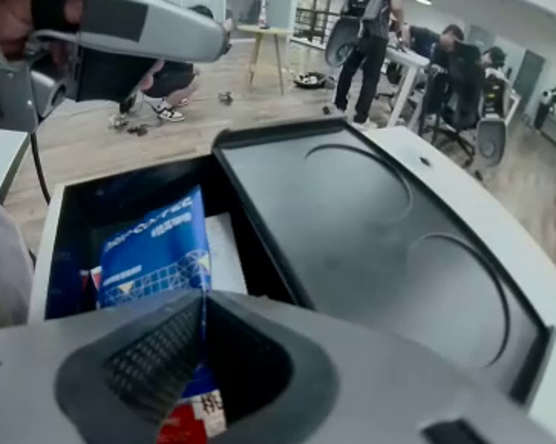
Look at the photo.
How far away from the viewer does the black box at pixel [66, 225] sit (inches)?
roughly 4.6 in
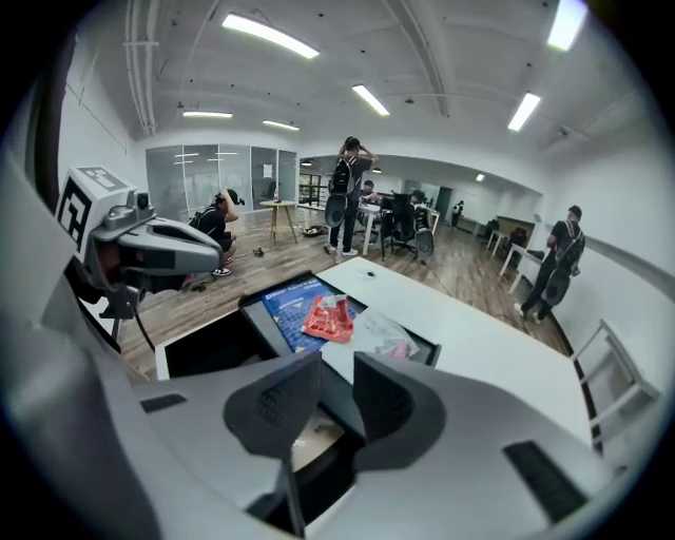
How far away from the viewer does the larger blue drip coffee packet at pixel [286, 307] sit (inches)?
roughly 8.0 in
